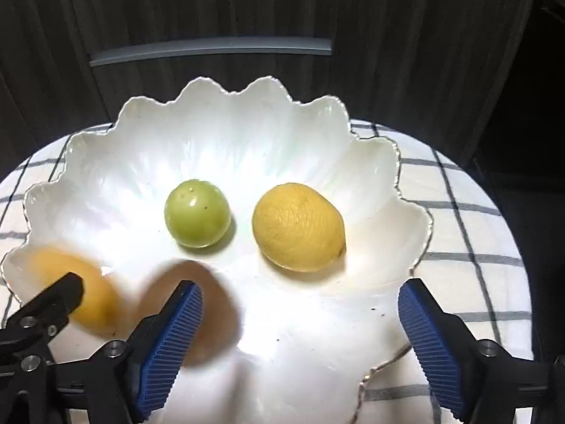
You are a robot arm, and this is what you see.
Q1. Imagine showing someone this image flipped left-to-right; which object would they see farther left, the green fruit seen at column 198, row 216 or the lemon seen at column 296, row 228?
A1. The lemon

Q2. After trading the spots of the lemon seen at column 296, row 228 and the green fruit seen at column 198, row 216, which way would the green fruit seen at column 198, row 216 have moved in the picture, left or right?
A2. Right

